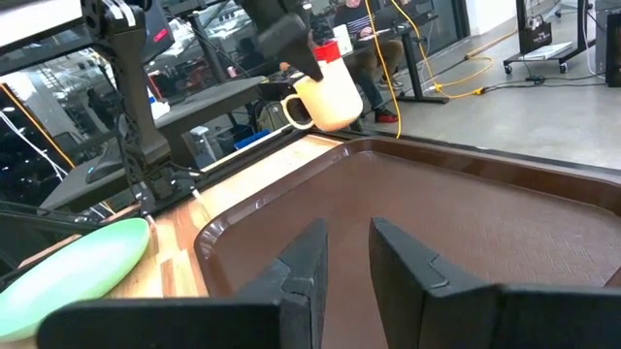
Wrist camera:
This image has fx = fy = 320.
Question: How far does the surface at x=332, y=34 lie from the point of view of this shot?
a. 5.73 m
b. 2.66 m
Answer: b

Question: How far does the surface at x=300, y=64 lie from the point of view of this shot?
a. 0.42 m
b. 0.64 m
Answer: a

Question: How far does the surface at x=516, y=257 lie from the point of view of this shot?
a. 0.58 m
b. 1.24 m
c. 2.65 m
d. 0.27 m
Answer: d

